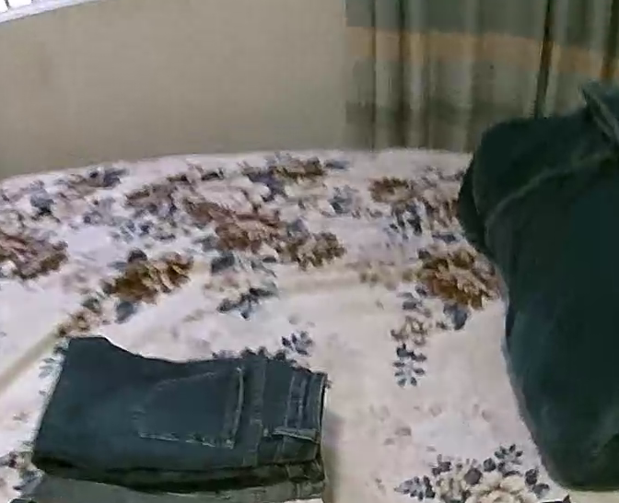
[request] Distance of the surface at (x=60, y=31) from the lens in meters? Digits only.
[reply] 1.39
[request] Can you tell how far the surface at (x=228, y=94) is from the camera in meters? Digits only.
[reply] 1.51
[request] How far away from the viewer does the surface at (x=588, y=17) sit in meters? Digits only.
[reply] 1.31
[request] Can you estimate how far the surface at (x=60, y=31) is from the surface at (x=109, y=28) in meters? Digits only.
[reply] 0.15
[request] Measure how far the surface at (x=284, y=43) and the surface at (x=228, y=94) are from each other. [meters] Digits only.
[reply] 0.21
[request] How much distance separates the camera from the surface at (x=109, y=28) in meters? Digits only.
[reply] 1.40
[request] How far off is the surface at (x=284, y=43) from whoever took this picture in meters? Digits only.
[reply] 1.44
